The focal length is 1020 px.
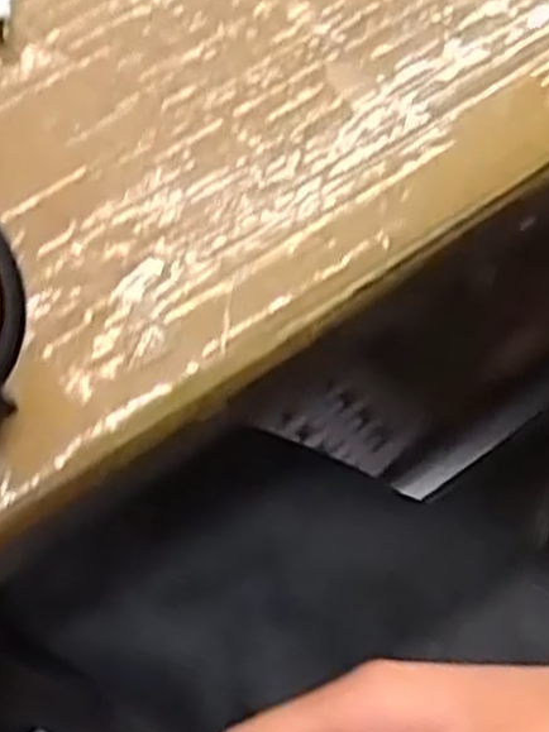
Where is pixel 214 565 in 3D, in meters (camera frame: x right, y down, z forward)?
(-0.026, 0.085, 0.424)

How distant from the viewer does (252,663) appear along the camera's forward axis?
0.415 m

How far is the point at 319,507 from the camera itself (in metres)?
0.446

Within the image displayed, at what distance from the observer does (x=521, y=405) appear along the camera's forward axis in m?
0.924

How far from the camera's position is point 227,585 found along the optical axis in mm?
423

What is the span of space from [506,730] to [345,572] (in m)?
0.208

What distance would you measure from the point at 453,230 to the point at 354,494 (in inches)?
8.04

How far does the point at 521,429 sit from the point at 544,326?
16.2cm

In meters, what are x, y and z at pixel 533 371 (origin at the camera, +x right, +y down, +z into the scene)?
(0.218, 0.006, 0.889)

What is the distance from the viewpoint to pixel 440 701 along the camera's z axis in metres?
0.236

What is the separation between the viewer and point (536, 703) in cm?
23.2

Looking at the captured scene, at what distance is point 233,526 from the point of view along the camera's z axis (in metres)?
0.431

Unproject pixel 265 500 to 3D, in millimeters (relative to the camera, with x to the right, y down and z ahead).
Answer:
(-5, 59, 440)

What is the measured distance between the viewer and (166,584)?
0.420 m

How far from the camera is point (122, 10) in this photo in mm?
303

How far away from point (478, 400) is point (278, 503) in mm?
518
